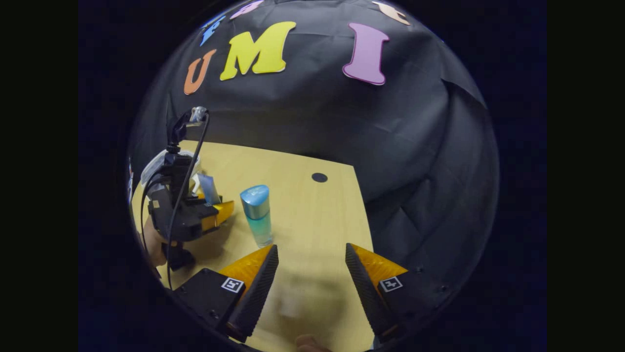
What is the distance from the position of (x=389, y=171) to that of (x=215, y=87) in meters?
0.960

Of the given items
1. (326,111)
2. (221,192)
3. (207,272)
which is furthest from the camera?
(326,111)

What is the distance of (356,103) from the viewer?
528 millimetres

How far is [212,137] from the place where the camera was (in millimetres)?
661

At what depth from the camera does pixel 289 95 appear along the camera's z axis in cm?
53.4

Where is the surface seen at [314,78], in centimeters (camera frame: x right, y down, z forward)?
(1.6, -48.9, 47.7)

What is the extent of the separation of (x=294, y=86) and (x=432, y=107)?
0.605m

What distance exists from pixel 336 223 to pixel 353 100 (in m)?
0.521

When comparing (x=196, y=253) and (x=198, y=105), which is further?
(x=198, y=105)

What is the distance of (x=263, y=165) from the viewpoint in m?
0.582

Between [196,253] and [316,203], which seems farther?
[316,203]

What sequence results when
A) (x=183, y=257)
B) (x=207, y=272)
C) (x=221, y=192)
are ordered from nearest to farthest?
1. (x=207, y=272)
2. (x=183, y=257)
3. (x=221, y=192)

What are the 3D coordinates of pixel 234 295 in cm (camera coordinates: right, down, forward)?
(-4.1, 6.4, 6.1)

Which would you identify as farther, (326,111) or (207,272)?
(326,111)

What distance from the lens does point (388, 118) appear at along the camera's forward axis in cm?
54.8

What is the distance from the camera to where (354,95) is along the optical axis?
507 millimetres

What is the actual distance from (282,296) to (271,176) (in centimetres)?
41.7

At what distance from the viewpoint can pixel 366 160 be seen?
69.7cm

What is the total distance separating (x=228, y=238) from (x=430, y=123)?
88.8 centimetres

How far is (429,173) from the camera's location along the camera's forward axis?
0.671 meters

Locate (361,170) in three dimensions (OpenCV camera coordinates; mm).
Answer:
(244, -113, 737)

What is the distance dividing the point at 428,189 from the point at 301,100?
2.559 ft

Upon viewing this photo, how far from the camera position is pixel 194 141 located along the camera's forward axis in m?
0.645
